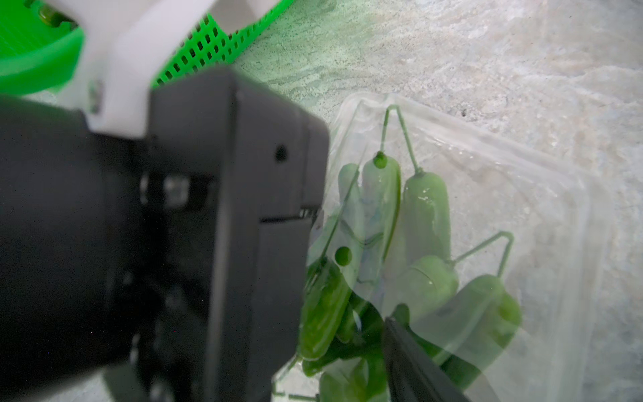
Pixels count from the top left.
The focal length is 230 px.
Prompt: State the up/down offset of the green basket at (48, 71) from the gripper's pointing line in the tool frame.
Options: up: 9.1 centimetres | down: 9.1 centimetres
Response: up: 9.1 centimetres

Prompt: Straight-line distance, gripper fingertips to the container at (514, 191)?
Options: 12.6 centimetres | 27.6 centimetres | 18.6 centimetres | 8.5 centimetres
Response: 18.6 centimetres

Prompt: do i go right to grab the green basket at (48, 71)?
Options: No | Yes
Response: No

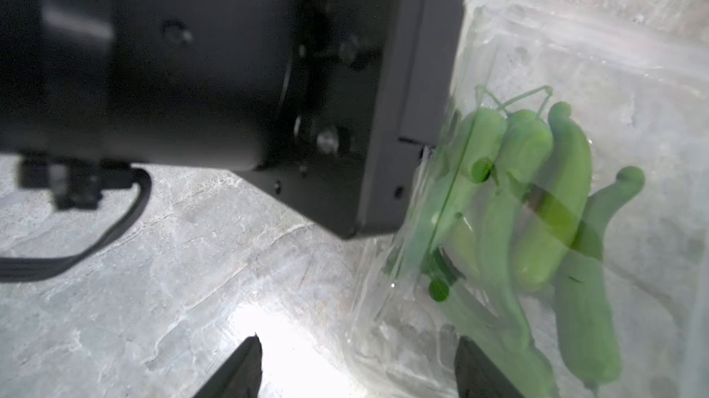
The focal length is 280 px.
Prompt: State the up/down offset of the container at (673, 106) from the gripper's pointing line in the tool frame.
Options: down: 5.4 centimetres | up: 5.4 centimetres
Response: up: 5.4 centimetres

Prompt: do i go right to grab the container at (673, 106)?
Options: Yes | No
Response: Yes

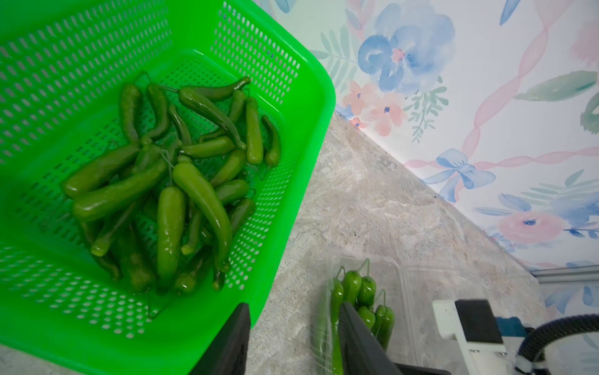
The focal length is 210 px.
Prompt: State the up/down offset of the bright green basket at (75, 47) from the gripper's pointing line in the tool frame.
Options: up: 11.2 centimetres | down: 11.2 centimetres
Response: up: 11.2 centimetres

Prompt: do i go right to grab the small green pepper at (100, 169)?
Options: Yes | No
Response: No

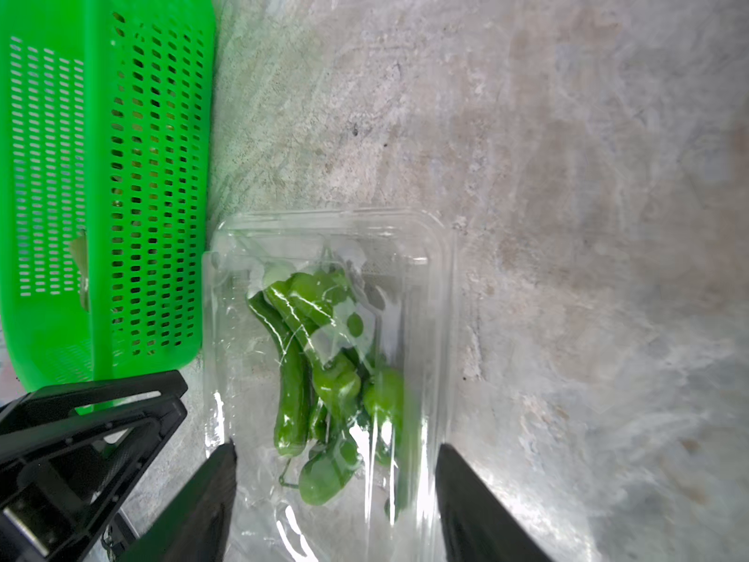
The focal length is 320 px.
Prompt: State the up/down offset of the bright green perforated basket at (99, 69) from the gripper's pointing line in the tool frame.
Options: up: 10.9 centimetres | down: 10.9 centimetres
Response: up: 10.9 centimetres

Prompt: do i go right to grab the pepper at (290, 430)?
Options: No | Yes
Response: No

